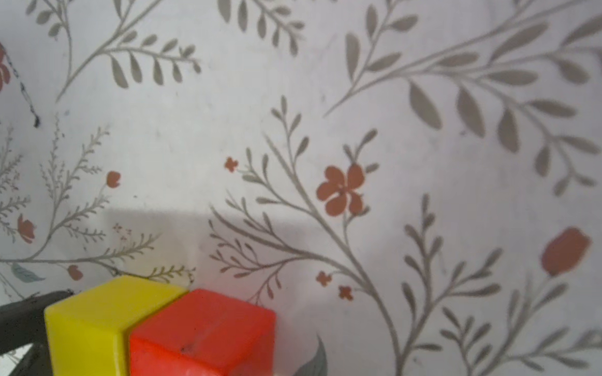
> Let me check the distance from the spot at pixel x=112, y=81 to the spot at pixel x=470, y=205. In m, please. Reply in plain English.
The distance from the spot at pixel x=112, y=81 to the spot at pixel x=470, y=205 is 0.11 m.
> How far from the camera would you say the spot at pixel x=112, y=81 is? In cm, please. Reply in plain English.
In camera coordinates, the spot at pixel x=112, y=81 has a depth of 11 cm.
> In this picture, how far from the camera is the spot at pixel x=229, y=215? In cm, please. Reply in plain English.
The spot at pixel x=229, y=215 appears at a camera distance of 10 cm.
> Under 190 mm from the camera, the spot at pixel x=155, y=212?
yes
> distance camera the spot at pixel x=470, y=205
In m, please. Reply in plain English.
The spot at pixel x=470, y=205 appears at a camera distance of 0.08 m.
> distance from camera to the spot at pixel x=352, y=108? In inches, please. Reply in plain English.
Along the camera's viewing axis, the spot at pixel x=352, y=108 is 3 in out.
